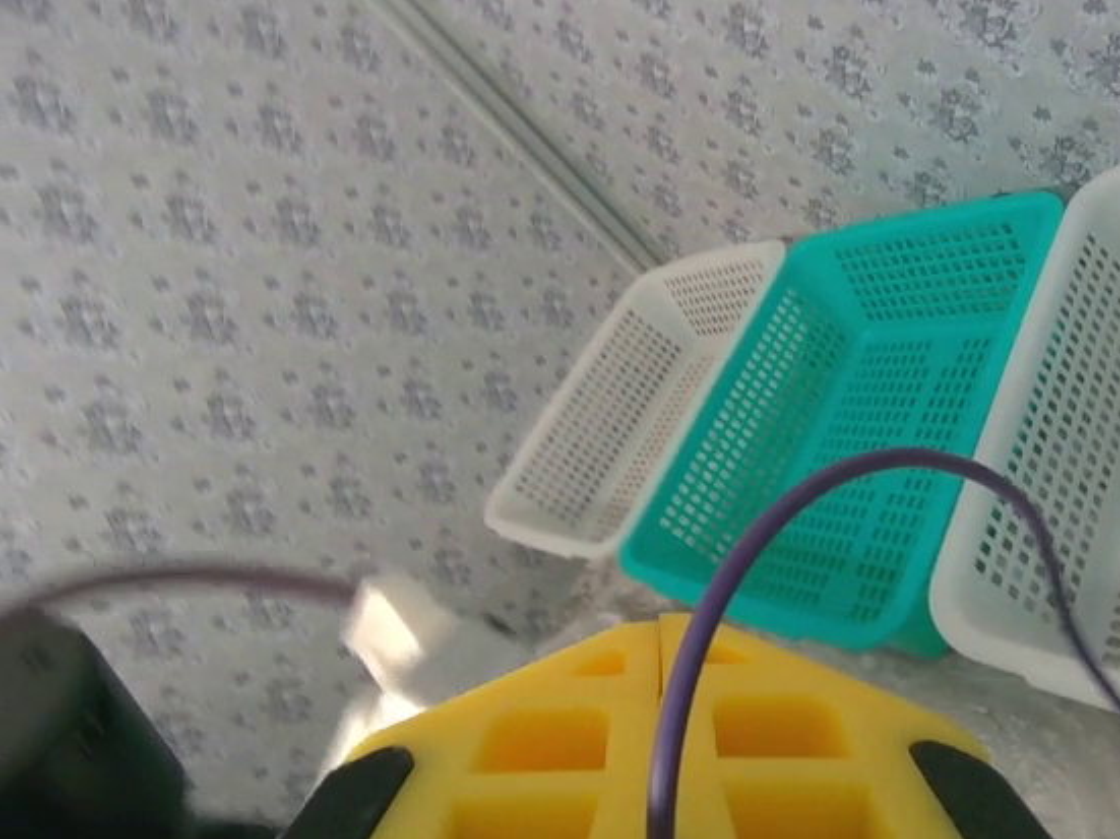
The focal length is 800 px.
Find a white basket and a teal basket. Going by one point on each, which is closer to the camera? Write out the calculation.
White basket: pixel (576, 488), depth ~ 86.4 cm
Teal basket: pixel (875, 346), depth ~ 73.1 cm
Comparison: 73.1 < 86.4
Closer to the camera: teal basket
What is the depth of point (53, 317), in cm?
61.5
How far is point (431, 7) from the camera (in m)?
0.782
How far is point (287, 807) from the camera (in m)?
0.702
